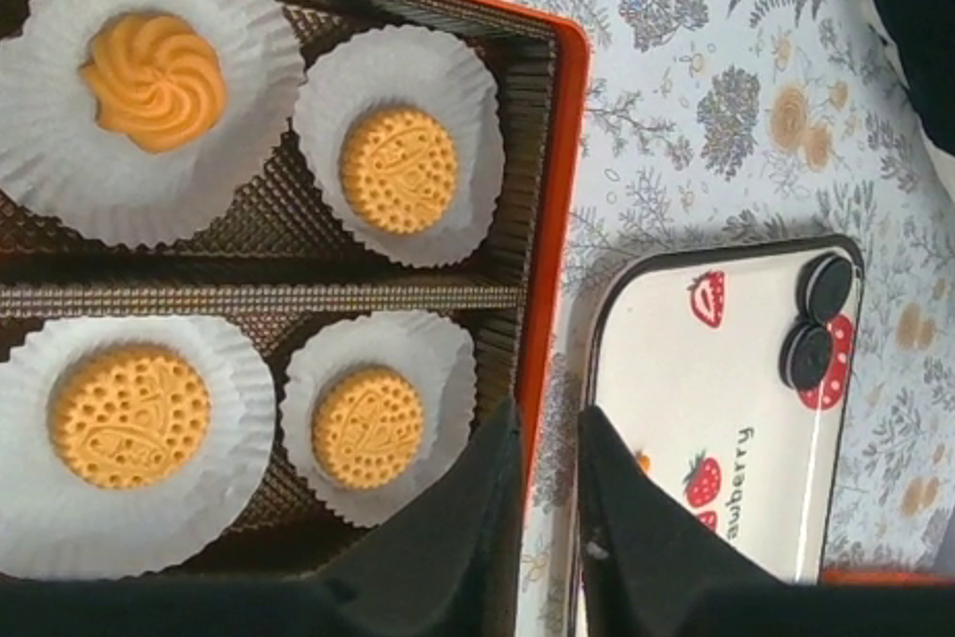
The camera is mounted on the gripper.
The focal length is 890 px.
From the camera's perspective, should a hand pushing the round golden cookie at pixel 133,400 sideways toward the gripper start on its left or right side?
Answer: left
In a selfie-style mirrored version of this photo, is the round golden cookie on the left side?
Answer: no
Would someone who claims the white strawberry tray at pixel 733,436 lies right of the image centre be mistaken?
Answer: no
